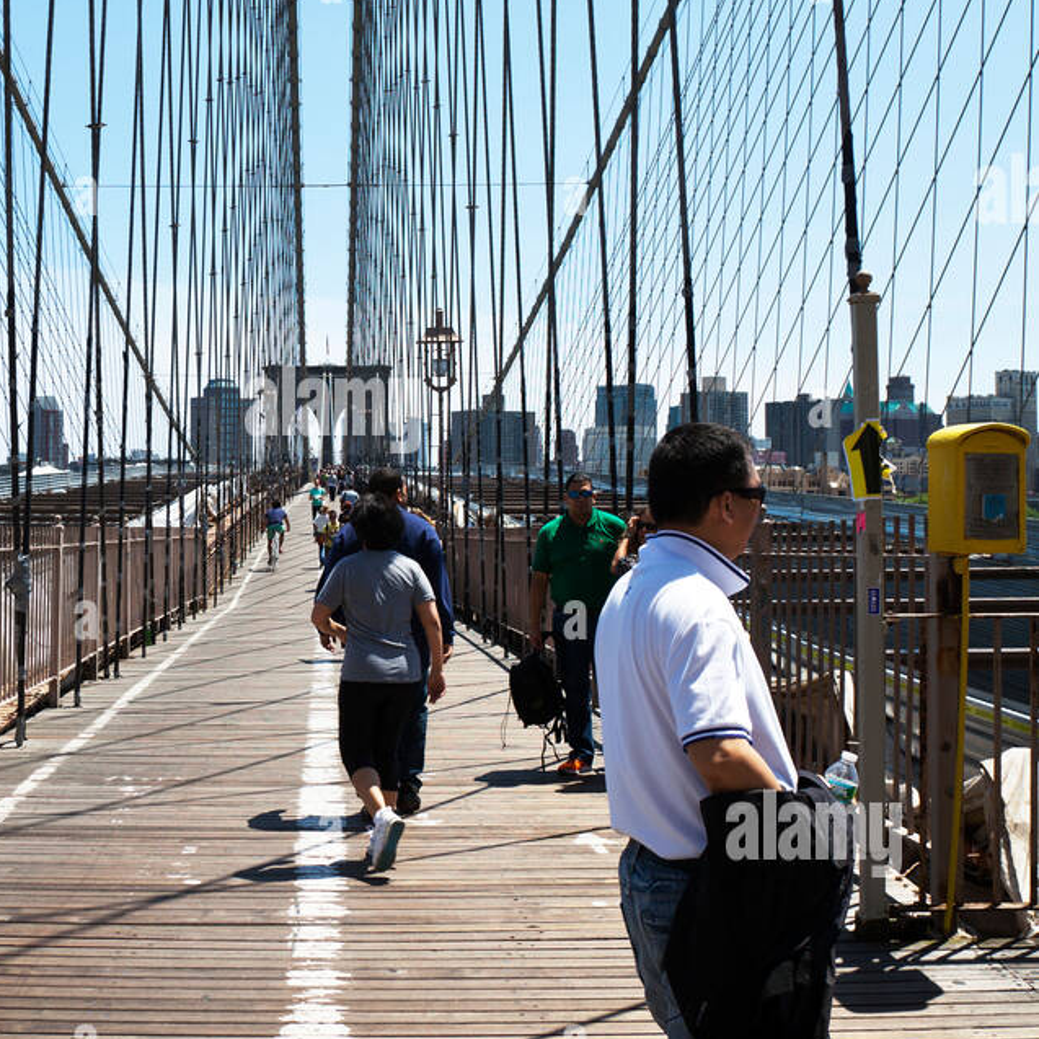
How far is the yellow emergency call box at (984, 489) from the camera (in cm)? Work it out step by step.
Opposite edges: (977, 423), (977, 554)
Actual size ≈ 32.1 cm
Size in the image = 554 - 423 = 131 px
Focal length ≈ 1730 px
Distance = focal length * actual size / size in the image = 1730 * 32.1 / 131 = 423.9 cm
